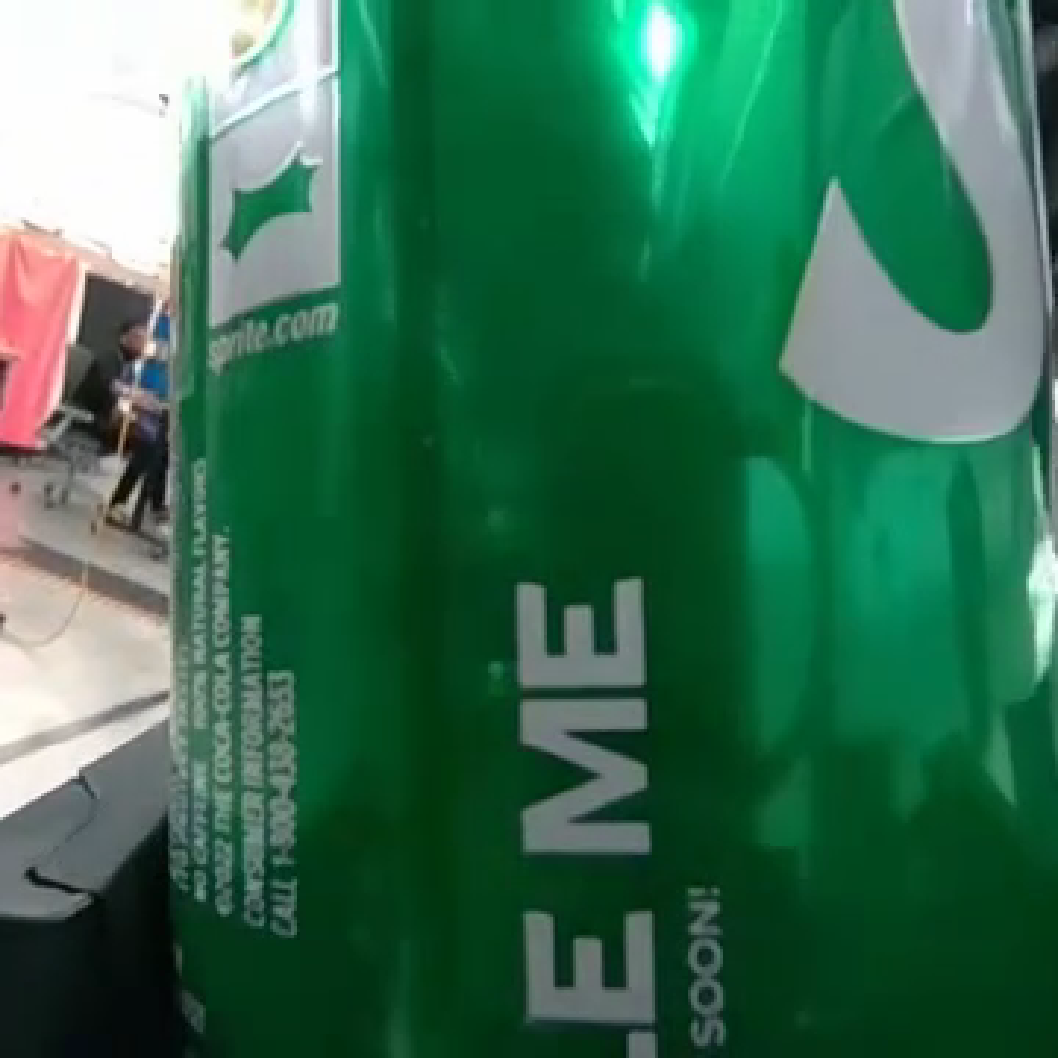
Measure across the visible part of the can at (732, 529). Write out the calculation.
True span ~ 5.9 cm
Opposite edges: (177, 529), (1056, 529)
Span in the image = 1056 - 177 = 879 px
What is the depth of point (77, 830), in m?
0.066
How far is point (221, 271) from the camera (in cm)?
6.4
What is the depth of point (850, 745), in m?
0.055
